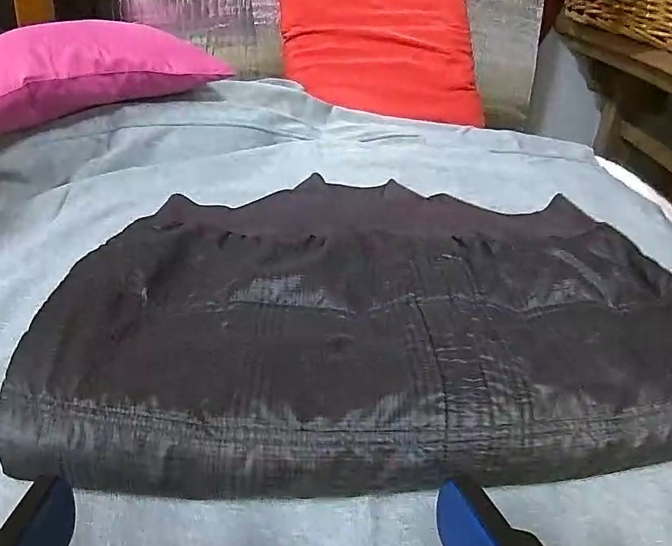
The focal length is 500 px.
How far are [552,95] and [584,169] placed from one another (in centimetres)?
41.6

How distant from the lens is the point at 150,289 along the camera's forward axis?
0.325 metres

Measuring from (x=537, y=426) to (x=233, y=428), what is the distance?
0.588ft

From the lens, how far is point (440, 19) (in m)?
0.938

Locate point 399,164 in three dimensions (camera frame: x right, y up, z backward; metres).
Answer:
(0.089, 0.148, -0.669)

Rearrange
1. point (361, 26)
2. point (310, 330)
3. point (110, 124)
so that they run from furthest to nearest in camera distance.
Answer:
point (361, 26) > point (110, 124) > point (310, 330)

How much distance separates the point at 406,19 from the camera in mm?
921

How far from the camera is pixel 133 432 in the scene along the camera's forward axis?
0.249 metres

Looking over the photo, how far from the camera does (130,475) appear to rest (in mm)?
232

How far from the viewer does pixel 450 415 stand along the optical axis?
0.898ft

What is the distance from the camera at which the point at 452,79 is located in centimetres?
93.5

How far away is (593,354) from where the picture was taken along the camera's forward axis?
1.071ft

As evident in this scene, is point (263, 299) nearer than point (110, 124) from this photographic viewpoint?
Yes

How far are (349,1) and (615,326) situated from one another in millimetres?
828

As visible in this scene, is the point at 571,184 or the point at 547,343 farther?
the point at 571,184

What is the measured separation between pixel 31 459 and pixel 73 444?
0.027 metres

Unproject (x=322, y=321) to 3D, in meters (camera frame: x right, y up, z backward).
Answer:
(-0.009, -0.032, -0.329)

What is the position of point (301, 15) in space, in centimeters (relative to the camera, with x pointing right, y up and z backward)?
(-5.0, 52.1, -91.0)

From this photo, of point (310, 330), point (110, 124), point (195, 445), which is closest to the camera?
point (195, 445)

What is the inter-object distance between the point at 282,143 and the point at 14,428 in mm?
563

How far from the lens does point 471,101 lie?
95.3cm

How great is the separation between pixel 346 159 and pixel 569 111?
75.6cm

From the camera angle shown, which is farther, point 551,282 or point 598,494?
point 551,282
